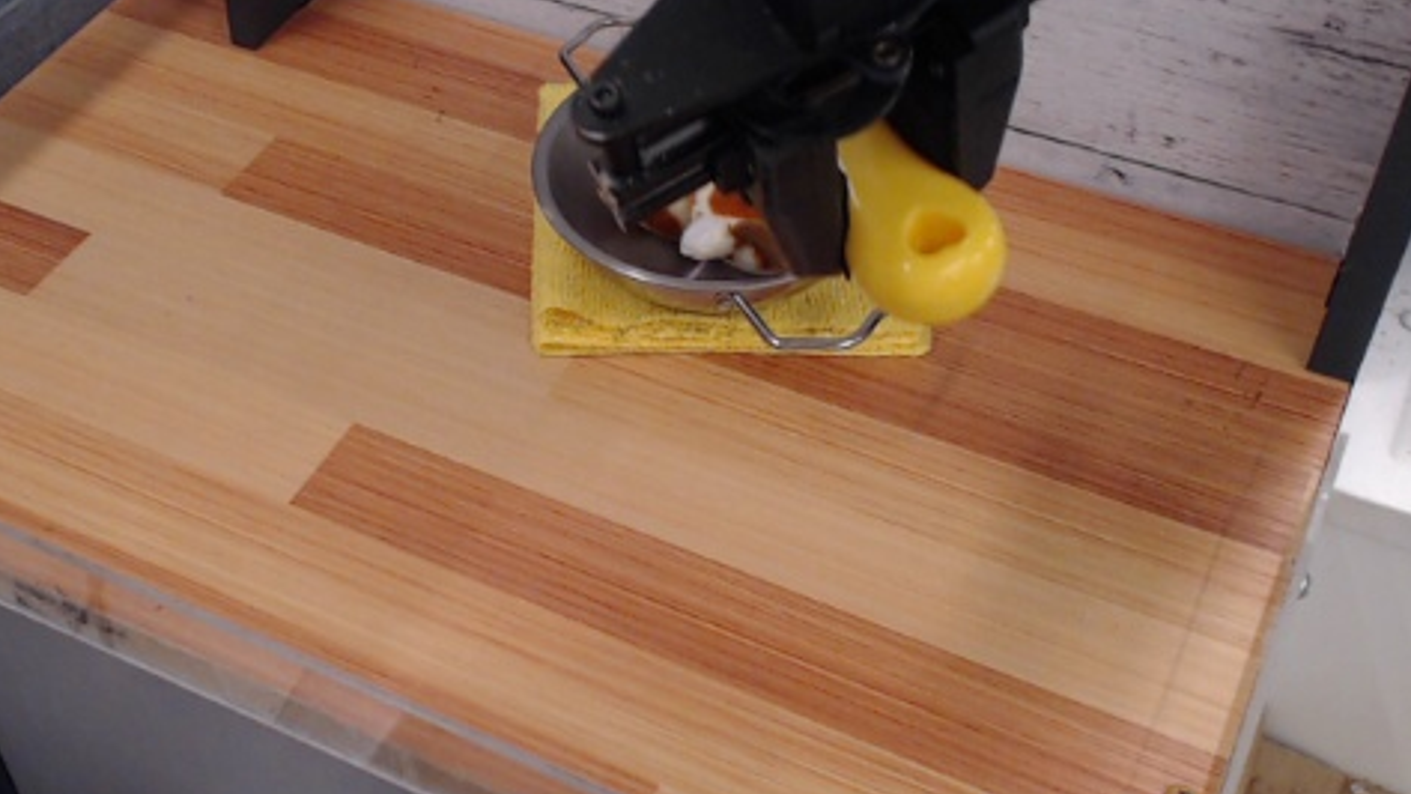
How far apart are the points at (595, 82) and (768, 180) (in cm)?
3.5
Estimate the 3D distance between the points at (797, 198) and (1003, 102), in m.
0.044
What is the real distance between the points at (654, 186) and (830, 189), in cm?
3.3
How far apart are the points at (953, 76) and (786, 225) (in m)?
0.040
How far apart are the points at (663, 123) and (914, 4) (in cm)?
4.7
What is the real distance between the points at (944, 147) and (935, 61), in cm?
2.4
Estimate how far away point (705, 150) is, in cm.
30.8
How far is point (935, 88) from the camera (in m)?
0.333
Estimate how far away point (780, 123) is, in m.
0.302
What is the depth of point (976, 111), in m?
0.324
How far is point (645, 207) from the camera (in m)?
0.312
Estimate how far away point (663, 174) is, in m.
0.307
